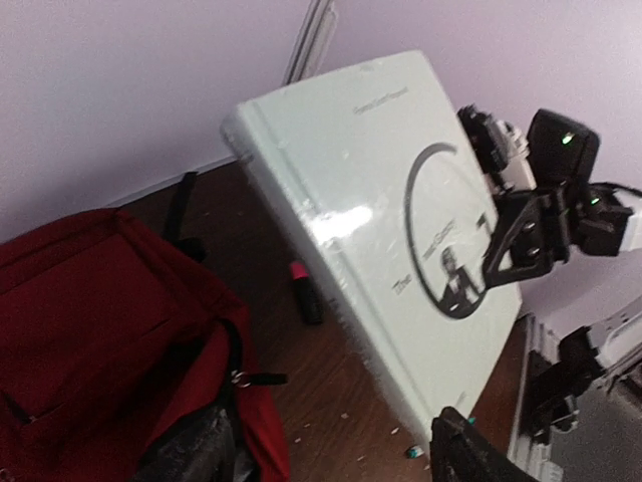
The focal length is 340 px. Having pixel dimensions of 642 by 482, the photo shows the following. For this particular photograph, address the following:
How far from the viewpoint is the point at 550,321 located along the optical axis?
2.096 ft

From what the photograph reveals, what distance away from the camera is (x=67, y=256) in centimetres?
31.8

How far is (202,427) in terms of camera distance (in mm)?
76

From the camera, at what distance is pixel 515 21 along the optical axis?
436 mm

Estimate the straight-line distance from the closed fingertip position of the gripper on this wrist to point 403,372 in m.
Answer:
0.07

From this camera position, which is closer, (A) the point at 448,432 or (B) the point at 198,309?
(A) the point at 448,432

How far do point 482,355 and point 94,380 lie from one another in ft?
1.04

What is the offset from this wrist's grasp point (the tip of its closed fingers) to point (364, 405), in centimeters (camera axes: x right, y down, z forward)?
(4.2, 13.8, 29.4)

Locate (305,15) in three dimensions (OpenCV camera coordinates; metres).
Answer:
(-0.051, -0.494, 0.591)

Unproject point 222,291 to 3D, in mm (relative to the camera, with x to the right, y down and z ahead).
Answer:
(-130, 49, 393)

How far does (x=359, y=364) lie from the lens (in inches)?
16.95

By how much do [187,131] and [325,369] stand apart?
1.521 ft

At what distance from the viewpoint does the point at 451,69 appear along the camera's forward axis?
0.54 metres

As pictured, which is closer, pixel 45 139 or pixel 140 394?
pixel 140 394

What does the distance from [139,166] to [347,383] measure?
470mm

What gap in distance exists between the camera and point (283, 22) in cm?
55.8

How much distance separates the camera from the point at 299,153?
124 mm

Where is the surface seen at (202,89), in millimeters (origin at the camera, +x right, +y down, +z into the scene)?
(-222, -279, 513)

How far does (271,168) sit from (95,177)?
0.47 m

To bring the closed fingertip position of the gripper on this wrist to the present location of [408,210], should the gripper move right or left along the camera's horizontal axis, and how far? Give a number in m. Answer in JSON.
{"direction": "right", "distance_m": 0.037}

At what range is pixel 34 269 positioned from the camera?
281mm

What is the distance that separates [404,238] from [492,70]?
53.3 cm

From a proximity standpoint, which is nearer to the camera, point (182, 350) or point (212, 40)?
point (182, 350)

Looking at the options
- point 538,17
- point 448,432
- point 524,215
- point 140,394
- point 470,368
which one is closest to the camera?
point 448,432

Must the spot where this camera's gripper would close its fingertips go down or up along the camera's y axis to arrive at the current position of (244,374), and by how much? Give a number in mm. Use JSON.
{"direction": "down", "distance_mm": 56}

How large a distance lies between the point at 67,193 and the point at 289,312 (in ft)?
1.24

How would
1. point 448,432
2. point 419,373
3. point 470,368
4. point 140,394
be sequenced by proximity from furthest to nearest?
1. point 140,394
2. point 470,368
3. point 419,373
4. point 448,432
